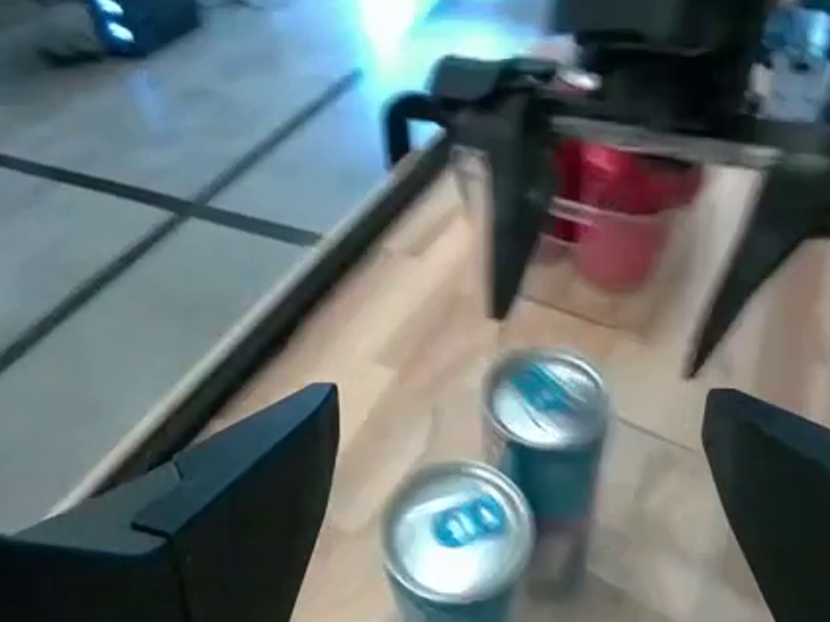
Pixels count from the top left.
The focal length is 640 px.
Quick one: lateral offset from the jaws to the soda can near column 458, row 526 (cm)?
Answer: 1.4 cm left
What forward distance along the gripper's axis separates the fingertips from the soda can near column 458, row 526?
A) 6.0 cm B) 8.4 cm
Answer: B) 8.4 cm
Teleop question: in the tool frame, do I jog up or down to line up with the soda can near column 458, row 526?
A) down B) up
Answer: A) down
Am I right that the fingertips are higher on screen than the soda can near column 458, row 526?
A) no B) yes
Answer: B) yes
